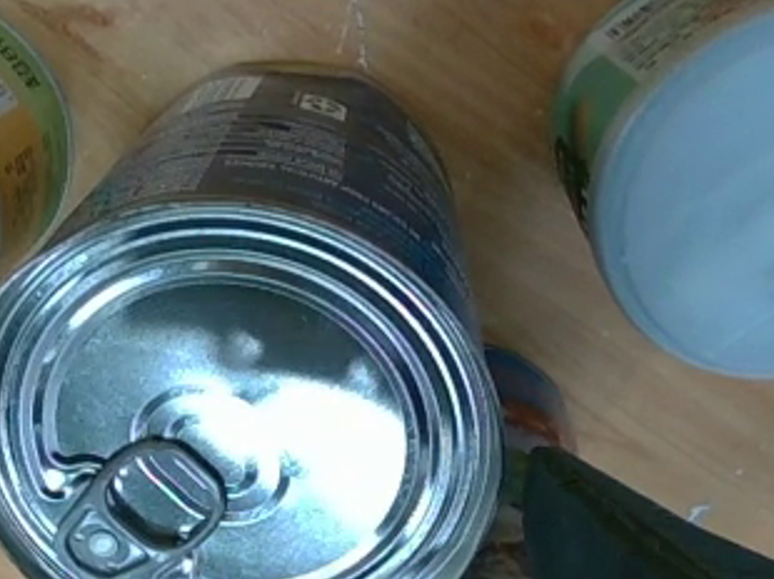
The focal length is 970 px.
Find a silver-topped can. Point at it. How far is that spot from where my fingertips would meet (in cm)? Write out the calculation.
Where the fingertips would meet: at (230, 471), depth ≈ 14.9 cm
Silver-topped can: at (233, 425), depth ≈ 15.0 cm
Ahead = object depth - fingertip depth = 15.0 - 14.9 = 0.1 cm
Right of the fingertips ≈ 0.0 cm
Down from the fingertips ≈ -0.7 cm
Distance = √(ahead² + right² + down²) = √(0.1² + 0.0² + (-0.7)²) = 0.7 cm
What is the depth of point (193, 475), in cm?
15.5
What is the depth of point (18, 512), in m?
0.160
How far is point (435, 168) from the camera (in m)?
0.218
